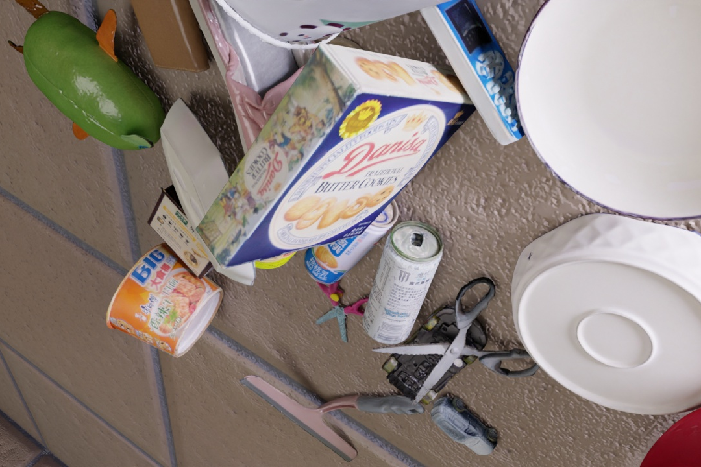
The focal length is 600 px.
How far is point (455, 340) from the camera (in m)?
0.621
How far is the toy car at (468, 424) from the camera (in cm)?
73.9
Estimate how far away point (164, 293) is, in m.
0.835
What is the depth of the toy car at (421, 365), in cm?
68.2
